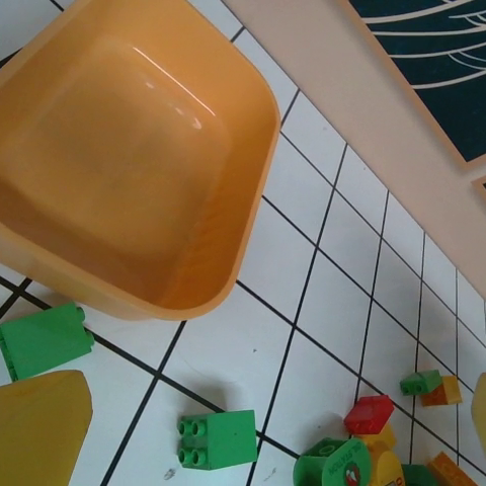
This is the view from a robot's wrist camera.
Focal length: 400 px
1. If the green plastic brick at column 420, row 384 were slid straight toward the green lego brick at column 218, row 440, would it move right or left across the image?
Left
2. Where should a robot be, left or right of the orange container at column 113, row 151, to pull it away from the side edge of the picture it's nearest?
Right
3. Turn the picture a quarter turn counterclockwise: would the green lego brick at column 218, row 440 be below or above the green plastic brick at column 420, row 384?
Below
